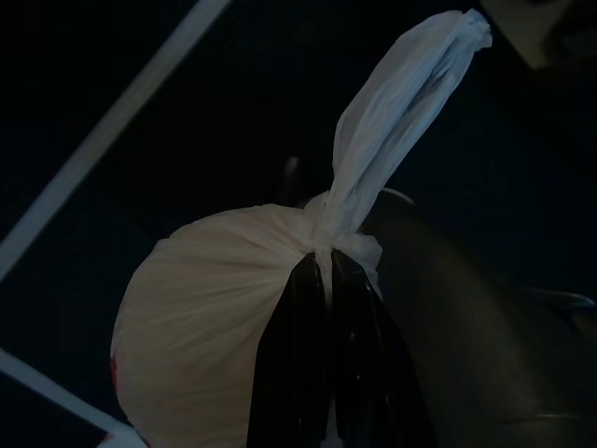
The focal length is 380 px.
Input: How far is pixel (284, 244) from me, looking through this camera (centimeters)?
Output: 11.8 cm or so.
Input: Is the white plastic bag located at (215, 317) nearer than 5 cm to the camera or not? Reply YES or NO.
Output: NO
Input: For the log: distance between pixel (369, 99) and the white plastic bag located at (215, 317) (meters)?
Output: ~0.078 m
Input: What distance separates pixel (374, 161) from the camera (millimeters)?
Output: Maybe 112 mm.
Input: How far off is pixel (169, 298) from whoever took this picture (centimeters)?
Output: About 12.1 cm.
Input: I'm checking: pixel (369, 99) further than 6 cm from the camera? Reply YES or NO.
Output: YES
